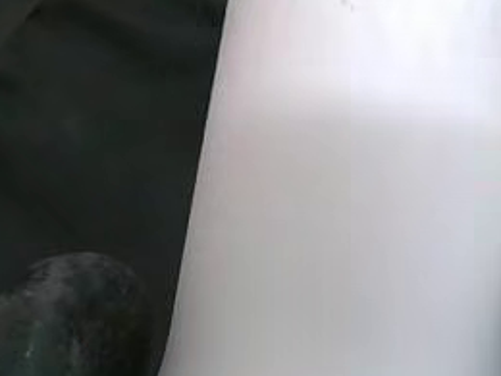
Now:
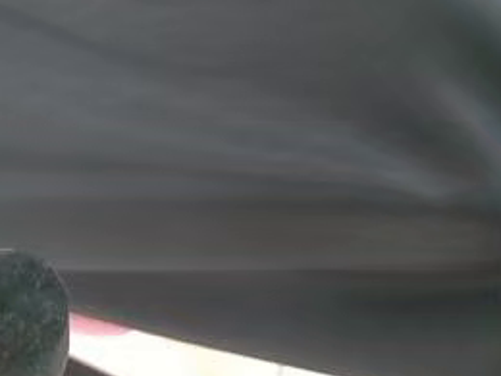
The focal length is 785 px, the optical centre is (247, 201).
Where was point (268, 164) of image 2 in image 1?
out of view
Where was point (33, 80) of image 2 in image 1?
out of view
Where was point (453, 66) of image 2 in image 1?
out of view
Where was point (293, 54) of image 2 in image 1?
out of view
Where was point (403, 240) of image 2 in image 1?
out of view
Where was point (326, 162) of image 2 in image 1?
out of view
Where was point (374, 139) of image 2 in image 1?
out of view
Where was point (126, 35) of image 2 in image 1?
out of view
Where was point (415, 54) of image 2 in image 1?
out of view
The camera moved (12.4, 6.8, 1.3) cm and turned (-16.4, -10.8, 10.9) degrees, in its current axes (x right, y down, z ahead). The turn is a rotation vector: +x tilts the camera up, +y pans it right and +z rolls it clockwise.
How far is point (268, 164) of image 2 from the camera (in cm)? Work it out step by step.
In image 1: out of view, so can't triangulate
Depth by eye ≈ 11.7 cm
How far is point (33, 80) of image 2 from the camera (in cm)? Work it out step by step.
In image 1: out of view, so can't triangulate
Depth by eye ≈ 14.0 cm
